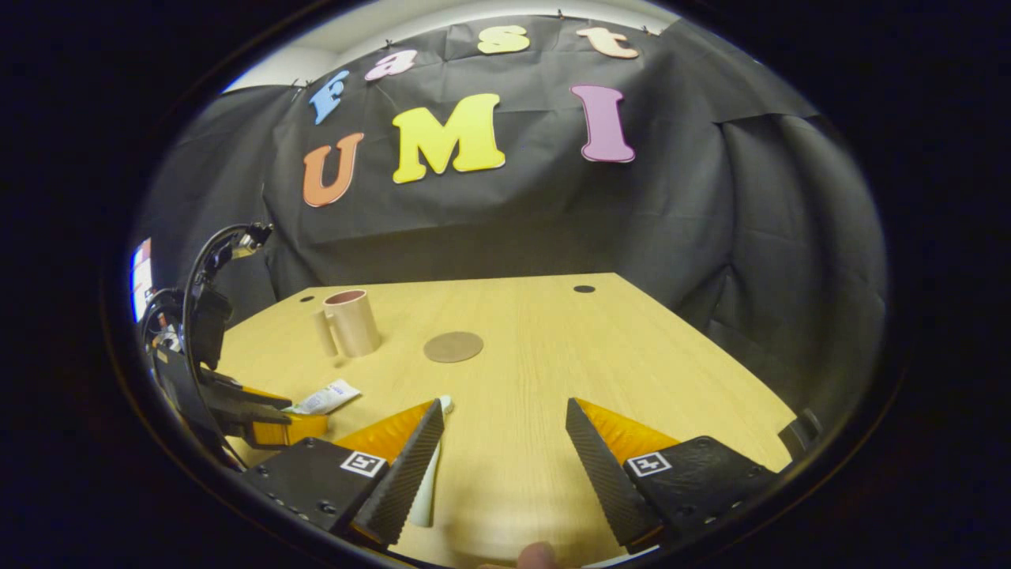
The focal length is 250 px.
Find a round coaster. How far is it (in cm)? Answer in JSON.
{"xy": [454, 346], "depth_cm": 38.5}
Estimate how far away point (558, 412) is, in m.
0.235
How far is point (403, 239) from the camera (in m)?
0.709
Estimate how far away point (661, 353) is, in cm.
30.9
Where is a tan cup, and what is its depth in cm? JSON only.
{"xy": [345, 321], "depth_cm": 32.9}
